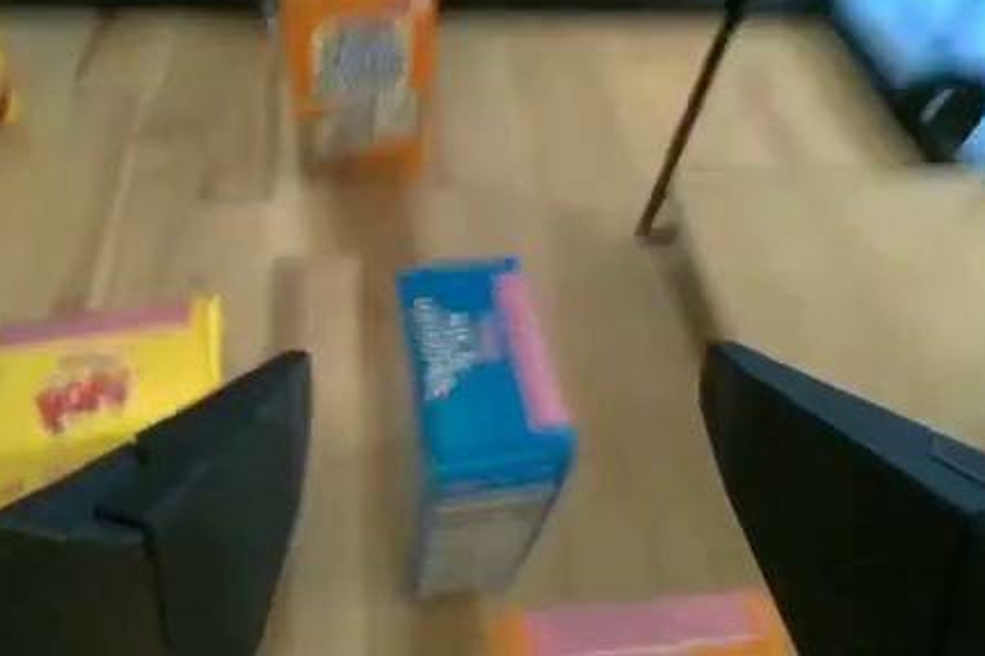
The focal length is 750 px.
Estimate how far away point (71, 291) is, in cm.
36.6
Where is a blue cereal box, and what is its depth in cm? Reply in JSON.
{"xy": [494, 435], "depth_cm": 20.4}
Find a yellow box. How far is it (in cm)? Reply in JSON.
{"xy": [74, 380], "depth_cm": 20.2}
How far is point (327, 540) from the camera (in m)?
0.299
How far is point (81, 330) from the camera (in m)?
0.211
